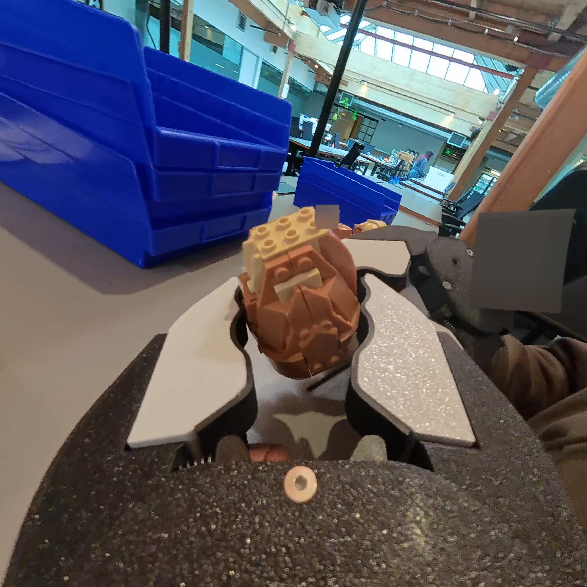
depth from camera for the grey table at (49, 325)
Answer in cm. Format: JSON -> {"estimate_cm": 19.2}
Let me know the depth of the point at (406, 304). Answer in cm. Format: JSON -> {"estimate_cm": 10.3}
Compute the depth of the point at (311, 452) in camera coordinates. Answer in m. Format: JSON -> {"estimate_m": 0.173}
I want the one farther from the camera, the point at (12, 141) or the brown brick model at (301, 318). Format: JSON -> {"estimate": "point at (12, 141)"}
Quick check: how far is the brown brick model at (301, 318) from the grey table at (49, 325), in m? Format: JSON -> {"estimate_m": 0.195}
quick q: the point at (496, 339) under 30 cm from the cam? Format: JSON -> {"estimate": true}
